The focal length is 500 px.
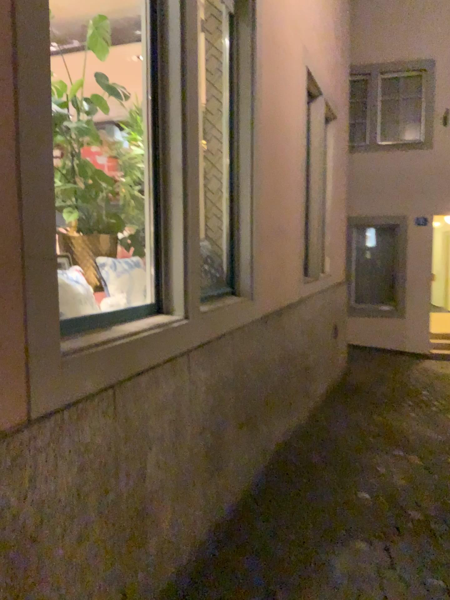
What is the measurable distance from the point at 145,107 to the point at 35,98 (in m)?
1.03

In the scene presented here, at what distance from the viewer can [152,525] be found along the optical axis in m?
1.98

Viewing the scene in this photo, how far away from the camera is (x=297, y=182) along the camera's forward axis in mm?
4449

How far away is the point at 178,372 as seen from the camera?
2236 millimetres

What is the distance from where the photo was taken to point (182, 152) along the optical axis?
7.65ft

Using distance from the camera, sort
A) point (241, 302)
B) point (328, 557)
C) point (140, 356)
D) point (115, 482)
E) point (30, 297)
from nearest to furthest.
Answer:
point (30, 297) < point (115, 482) < point (140, 356) < point (328, 557) < point (241, 302)

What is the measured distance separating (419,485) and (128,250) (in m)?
2.63

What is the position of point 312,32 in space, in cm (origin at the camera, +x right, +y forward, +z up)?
(84, 477, 248)

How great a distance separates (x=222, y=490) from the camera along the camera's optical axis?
8.95 feet

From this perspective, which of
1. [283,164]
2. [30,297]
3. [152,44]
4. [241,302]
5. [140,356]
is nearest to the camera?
[30,297]

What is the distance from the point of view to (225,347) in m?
2.78

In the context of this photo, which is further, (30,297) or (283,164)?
(283,164)

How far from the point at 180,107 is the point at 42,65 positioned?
104cm

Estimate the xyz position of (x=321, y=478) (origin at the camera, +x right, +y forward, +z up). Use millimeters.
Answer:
(697, 3600, -1327)

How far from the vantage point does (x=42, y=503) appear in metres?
1.38

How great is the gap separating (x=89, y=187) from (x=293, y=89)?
238 centimetres

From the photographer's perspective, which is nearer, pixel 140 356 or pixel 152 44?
pixel 140 356

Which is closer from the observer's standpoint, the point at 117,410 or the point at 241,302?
the point at 117,410

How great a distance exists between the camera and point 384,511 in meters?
3.14

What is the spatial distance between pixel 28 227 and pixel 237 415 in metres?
1.95

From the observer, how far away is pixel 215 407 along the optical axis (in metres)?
2.65

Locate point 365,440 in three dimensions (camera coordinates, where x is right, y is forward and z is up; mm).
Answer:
(1276, 4516, -1327)

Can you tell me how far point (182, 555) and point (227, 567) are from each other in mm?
285
